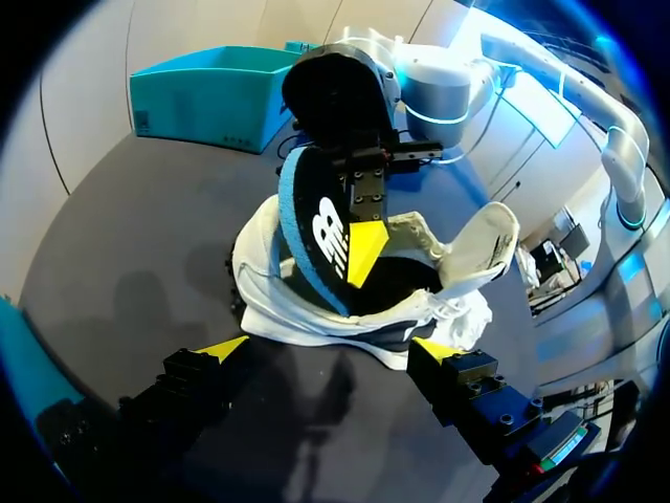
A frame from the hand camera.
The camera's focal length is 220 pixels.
Which is further into the scene, the tongue located at (484, 236) or point (228, 310)?
Point (228, 310) is the more distant one.

Tell me how much more distant point (500, 136) is than point (443, 430). [inches]
It's 49 inches deeper.

Estimate how far from the lens point (488, 190) is. [inches]
I'd estimate 75 inches.

Could you estimate how far point (519, 241) is from the camera (inches)?
Maybe 85 inches.

Please report the distance between the lens and point (152, 308). [inches]
Depth: 6 inches.

please estimate depth for point (347, 329)
[inches]
It's roughly 6 inches from the lens.

Using depth, how far is the tongue located at (484, 236) from point (152, 308) (inches)?
Looks like 12 inches.

Estimate the distance that separates point (500, 136) and point (443, 430). [inches]
It comes to 94 inches.

